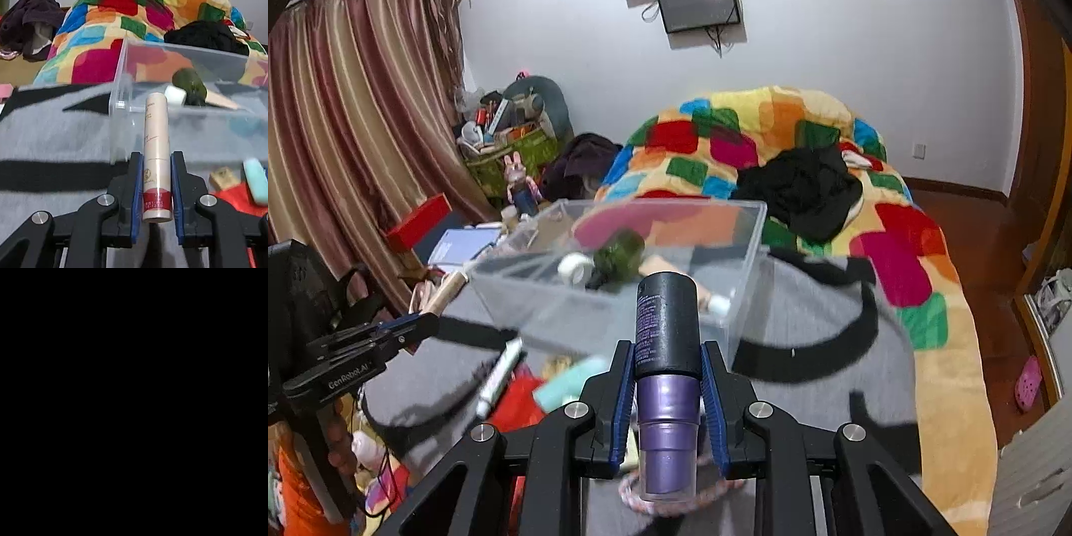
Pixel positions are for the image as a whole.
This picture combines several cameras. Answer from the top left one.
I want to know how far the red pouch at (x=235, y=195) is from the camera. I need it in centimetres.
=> Roughly 18.3 cm from the viewpoint.
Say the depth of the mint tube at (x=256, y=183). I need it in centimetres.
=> It's about 18.0 cm away.
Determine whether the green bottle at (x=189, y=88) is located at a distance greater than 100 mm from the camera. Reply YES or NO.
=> YES
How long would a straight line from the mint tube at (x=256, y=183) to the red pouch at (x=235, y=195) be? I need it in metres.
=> roughly 0.023 m
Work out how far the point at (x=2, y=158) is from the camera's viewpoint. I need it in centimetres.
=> Approximately 20.4 cm.
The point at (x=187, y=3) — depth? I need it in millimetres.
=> It's roughly 779 mm from the lens.
